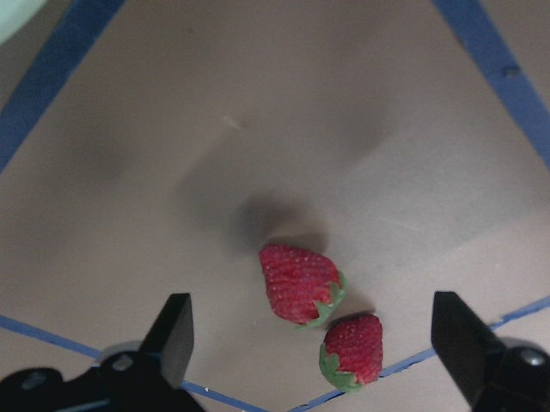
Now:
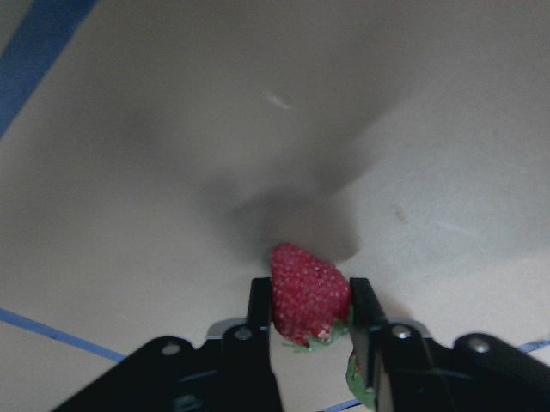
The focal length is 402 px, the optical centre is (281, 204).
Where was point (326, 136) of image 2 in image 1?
[246, 164]
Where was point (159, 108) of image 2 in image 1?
[123, 153]
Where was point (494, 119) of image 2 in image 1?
[361, 144]
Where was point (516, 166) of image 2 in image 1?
[387, 176]
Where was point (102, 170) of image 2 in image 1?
[84, 200]
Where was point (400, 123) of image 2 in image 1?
[296, 151]
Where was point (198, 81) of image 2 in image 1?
[149, 133]
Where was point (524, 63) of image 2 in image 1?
[369, 106]
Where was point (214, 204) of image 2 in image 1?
[171, 221]
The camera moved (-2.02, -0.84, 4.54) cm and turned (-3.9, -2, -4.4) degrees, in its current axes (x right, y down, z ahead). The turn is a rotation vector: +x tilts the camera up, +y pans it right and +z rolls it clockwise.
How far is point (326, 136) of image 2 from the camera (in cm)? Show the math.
Same point in image 1: (246, 164)
Lens distortion: small
With the camera's turn undone = (246, 164) rotated by (3.9, 2, 4.4) degrees = (264, 134)
Disparity in x = 264 - 326 = -62 px
Pixels from centre = 264 - 281 = -17 px
Depth = (focal length * move right - pixels from centre * move ahead) / disparity = (402 * (-2.02) - (-17) * 4.54) / (-62) = (-812.04 - (-77.18)) / (-62) = -734.86 / (-62) = 11.9 cm
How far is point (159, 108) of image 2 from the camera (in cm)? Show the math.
Same point in image 1: (123, 153)
Lens distortion: small
With the camera's turn undone = (123, 153) rotated by (3.9, 2, 4.4) degrees = (143, 114)
Disparity in x = 143 - 159 = -16 px
Pixels from centre = 143 - 281 = -138 px
Depth = (focal length * move right - pixels from centre * move ahead) / disparity = (402 * (-2.02) - (-138) * 4.54) / (-16) = (-812.04 - (-626.52)) / (-16) = -185.52 / (-16) = 11.6 cm
